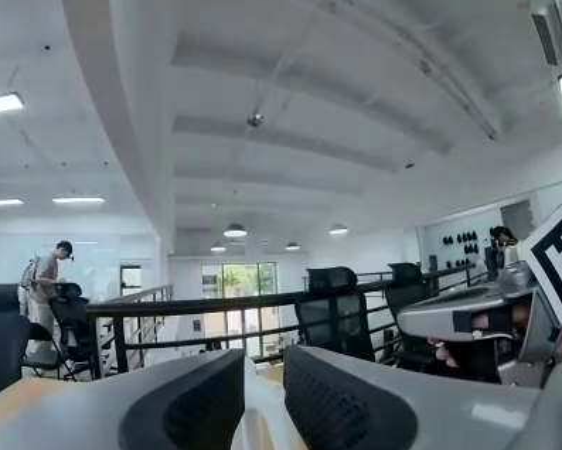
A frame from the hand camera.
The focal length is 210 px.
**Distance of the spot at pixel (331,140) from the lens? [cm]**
405.3 cm

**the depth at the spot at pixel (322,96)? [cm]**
269.8 cm

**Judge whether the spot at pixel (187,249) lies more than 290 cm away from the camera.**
Yes

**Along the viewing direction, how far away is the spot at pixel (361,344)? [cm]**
116.9 cm

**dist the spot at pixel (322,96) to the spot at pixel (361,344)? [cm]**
291.4 cm

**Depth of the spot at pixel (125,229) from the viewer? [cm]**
428.3 cm

